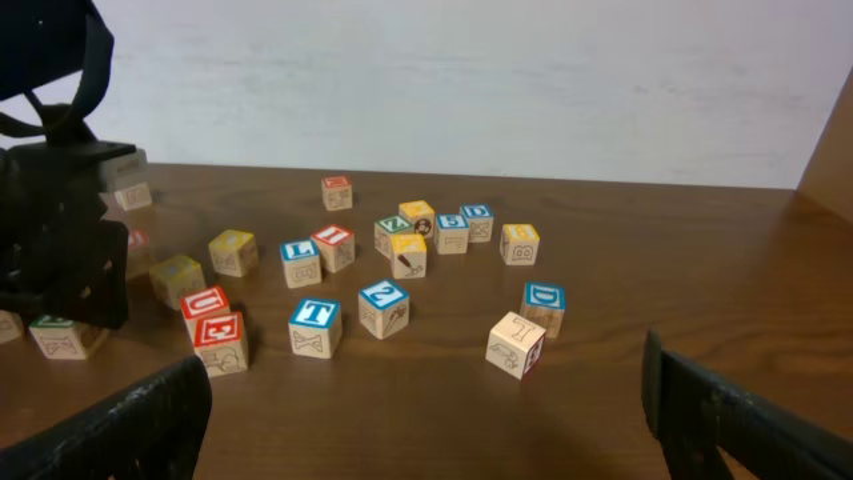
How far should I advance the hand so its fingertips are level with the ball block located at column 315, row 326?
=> 7.0 inches
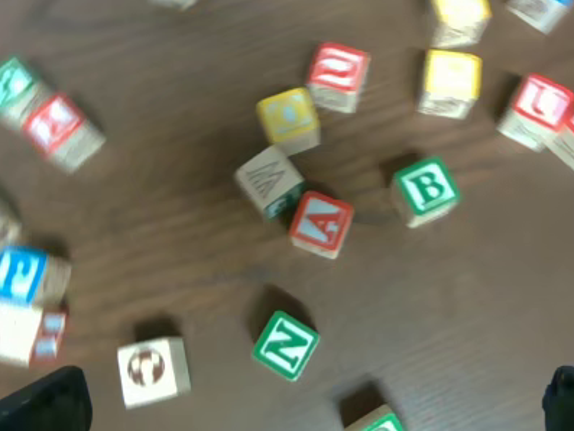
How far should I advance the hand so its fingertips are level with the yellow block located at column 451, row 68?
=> 9.4 inches
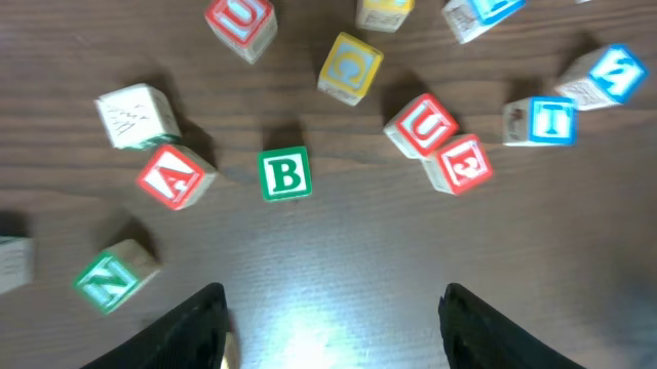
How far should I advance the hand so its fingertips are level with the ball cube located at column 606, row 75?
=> 6.1 inches
